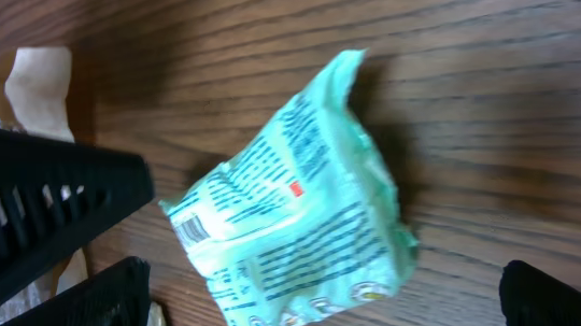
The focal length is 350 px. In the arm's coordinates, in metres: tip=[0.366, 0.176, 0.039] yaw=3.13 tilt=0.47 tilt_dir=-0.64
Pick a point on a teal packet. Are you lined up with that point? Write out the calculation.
Teal packet: at (297, 241)
Going straight down, the gripper lands at: (350, 255)
Offset right in the picture ≈ -0.022 m
Offset up in the picture ≈ -0.002 m
Picture right, in the arm's axes = (cos(yaw), sin(yaw)) = (cos(3.13), sin(3.13)) = (-1.000, 0.012)
Picture up, in the arm's axes = (-sin(yaw), cos(yaw)) = (-0.012, -1.000)
Move = offset right × picture right + offset up × picture up = -0.022 × (-1.000, 0.012) + (-0.002) × (-0.012, -1.000) = (0.022, 0.002) m
New position = tip + move = (0.366, 0.176) + (0.022, 0.002) = (0.388, 0.178) m
Length of the move = √(0.022² + 0.002²) = 0.022 m
Lined up (within 0.02 m)? 0.022 ≥ 0.02, so no
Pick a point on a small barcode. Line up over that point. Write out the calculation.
Small barcode: at (192, 232)
Going straight down, the gripper lands at: (350, 255)
Offset right in the picture ≈ -0.074 m
Offset up in the picture ≈ -0.010 m, after correcting for the viewing angle (in raw pixels, the point is above the landing spot)
Picture right, in the arm's axes = (cos(yaw), sin(yaw)) = (cos(3.13), sin(3.13)) = (-1.000, 0.012)
Picture up, in the arm's axes = (-sin(yaw), cos(yaw)) = (-0.012, -1.000)
Move = offset right × picture right + offset up × picture up = -0.074 × (-1.000, 0.012) + (-0.010) × (-0.012, -1.000) = (0.074, 0.009) m
New position = tip + move = (0.366, 0.176) + (0.074, 0.009) = (0.440, 0.185) m
Length of the move = √(0.074² + 0.009²) = 0.075 m
Lined up before moving (within 0.02 m)? 0.075 ≥ 0.02, so no
